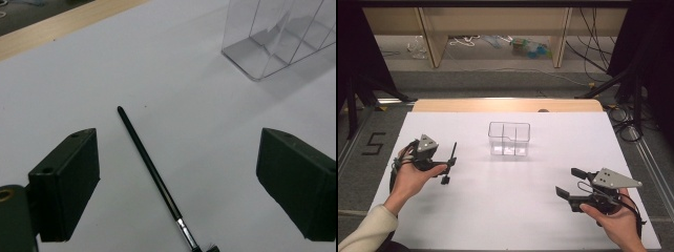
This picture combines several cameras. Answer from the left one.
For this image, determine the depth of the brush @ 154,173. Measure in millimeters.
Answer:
Roughly 178 mm.
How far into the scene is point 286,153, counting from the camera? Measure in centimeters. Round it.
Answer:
Looks like 8 cm.
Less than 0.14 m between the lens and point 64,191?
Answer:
Yes
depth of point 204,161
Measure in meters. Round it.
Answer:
I'd say 0.18 m.
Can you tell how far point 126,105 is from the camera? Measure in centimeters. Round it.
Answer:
I'd say 22 cm.
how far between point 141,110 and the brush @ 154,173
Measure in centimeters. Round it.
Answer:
I'd say 6 cm.
